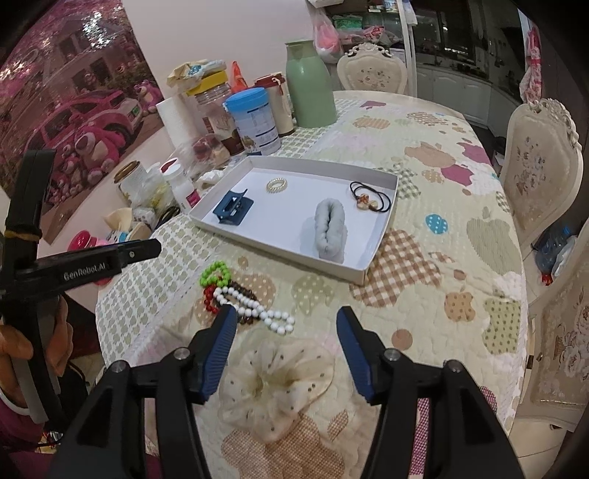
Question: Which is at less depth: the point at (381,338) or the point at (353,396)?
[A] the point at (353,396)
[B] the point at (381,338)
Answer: [A]

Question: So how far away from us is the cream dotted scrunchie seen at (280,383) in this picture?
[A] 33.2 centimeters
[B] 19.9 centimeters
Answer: [B]

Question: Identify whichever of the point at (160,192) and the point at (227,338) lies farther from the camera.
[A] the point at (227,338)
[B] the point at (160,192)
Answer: [B]

